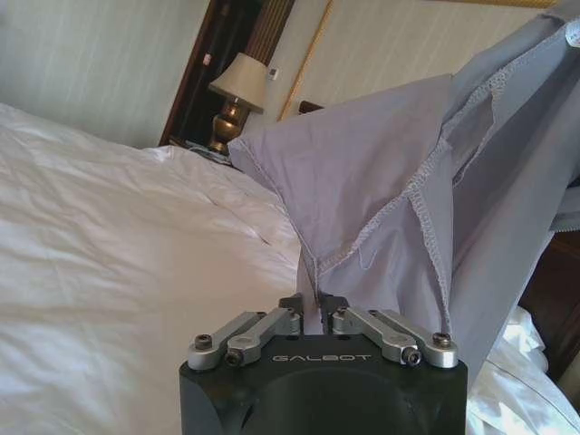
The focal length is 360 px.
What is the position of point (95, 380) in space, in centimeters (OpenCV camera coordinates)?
(-21.5, 17.3, 38.5)

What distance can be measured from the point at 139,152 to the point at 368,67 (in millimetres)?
1482

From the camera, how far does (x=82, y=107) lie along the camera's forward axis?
10.311ft

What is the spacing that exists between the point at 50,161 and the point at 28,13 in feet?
8.386

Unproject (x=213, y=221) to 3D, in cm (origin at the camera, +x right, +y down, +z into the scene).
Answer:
(-23.3, -0.1, 105.0)

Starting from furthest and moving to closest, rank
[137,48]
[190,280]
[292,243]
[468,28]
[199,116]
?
[199,116] → [137,48] → [468,28] → [292,243] → [190,280]

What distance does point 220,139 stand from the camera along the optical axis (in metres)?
2.691

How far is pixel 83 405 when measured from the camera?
0.357 m

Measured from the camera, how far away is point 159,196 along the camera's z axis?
1105mm

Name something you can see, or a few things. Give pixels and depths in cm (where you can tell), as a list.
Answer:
- fabric (399, 236)
- white duvet (119, 254): 65.7 cm

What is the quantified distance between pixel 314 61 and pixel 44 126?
1.824m

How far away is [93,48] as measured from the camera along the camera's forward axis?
3.010 metres

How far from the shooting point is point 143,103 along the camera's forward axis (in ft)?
11.419

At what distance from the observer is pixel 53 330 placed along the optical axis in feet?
1.375

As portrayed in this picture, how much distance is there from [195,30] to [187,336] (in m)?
3.699

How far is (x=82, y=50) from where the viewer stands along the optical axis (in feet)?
9.707

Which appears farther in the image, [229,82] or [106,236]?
[229,82]

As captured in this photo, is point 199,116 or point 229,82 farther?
point 199,116
